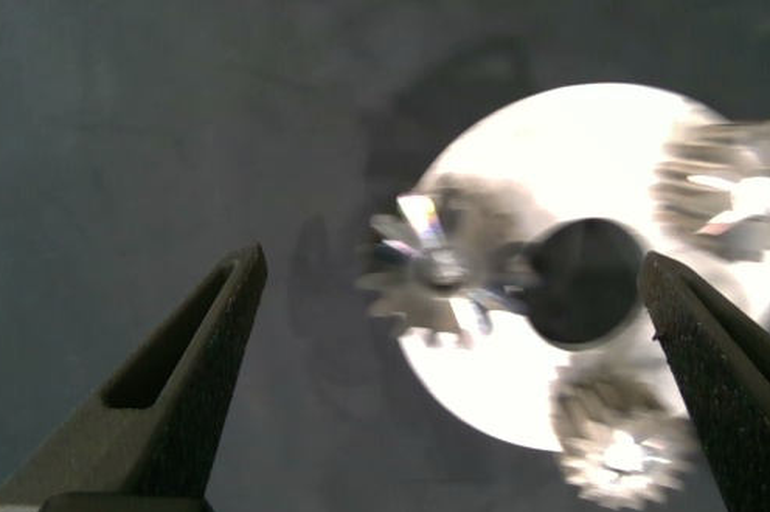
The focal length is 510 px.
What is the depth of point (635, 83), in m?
0.165
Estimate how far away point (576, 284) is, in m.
0.188
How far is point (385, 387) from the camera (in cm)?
20.3
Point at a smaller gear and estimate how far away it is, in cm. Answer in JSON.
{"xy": [750, 179], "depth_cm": 14.5}
